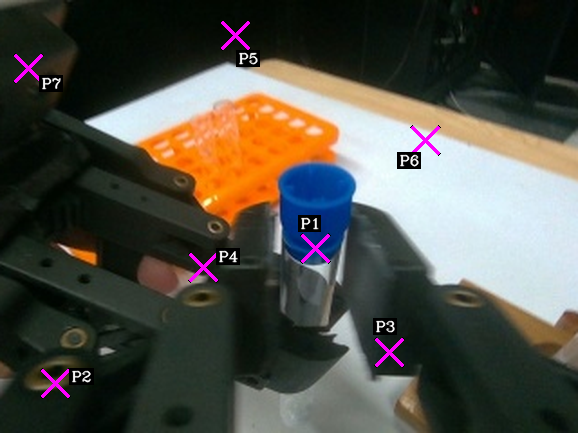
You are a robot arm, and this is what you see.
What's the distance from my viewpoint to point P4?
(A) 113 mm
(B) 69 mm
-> A
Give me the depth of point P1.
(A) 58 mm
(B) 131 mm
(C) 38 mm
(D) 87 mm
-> D
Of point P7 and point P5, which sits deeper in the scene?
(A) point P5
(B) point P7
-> A
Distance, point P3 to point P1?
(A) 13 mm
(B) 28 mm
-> B
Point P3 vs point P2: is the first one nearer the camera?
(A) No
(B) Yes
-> A
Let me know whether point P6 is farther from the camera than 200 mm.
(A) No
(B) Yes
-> B
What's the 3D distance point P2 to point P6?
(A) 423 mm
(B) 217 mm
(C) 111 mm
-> A
